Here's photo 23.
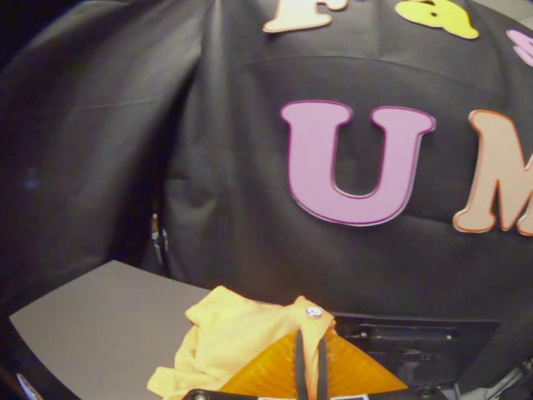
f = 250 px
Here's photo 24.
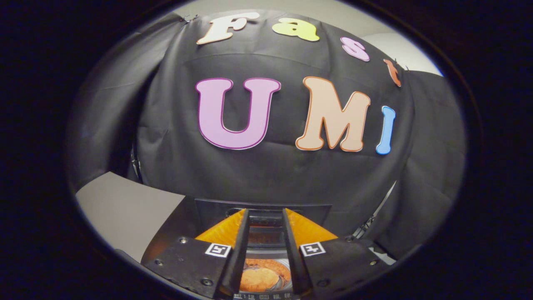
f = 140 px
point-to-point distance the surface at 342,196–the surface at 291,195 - 0.247 metres.
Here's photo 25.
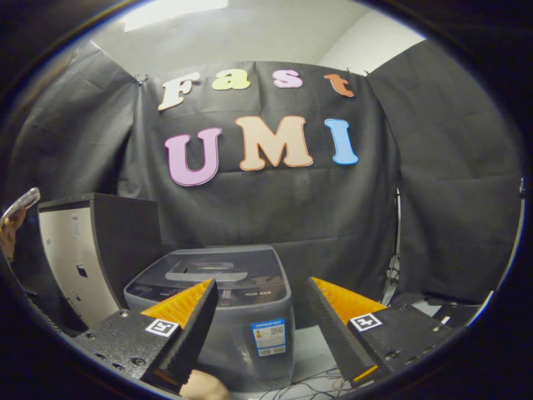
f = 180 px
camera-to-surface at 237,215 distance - 0.656 metres.
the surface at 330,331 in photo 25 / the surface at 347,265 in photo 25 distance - 0.715 metres.
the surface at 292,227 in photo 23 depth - 0.412 metres.
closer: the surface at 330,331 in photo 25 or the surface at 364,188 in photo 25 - The surface at 330,331 in photo 25.
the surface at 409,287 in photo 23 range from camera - 0.351 metres.
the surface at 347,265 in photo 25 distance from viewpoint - 0.678 metres.
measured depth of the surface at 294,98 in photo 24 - 0.389 metres.
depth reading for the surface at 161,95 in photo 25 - 0.647 metres.
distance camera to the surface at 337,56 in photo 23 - 0.348 metres.
